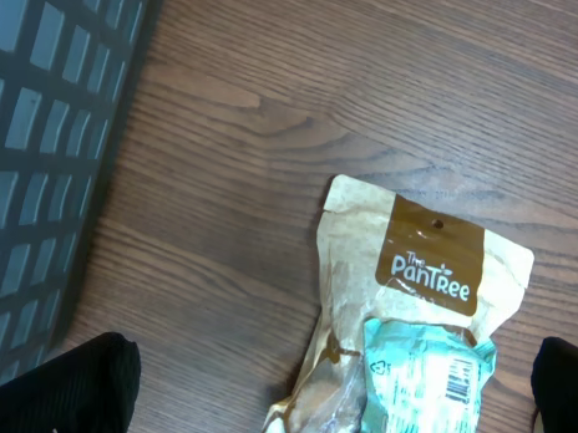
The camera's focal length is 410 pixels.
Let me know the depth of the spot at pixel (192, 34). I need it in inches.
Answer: 11.5
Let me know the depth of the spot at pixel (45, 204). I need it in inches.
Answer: 8.5
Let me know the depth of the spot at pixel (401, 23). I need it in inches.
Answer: 10.9
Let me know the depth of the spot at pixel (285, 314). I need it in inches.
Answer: 11.6
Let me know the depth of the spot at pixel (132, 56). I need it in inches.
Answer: 10.5
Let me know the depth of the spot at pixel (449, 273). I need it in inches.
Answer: 9.9
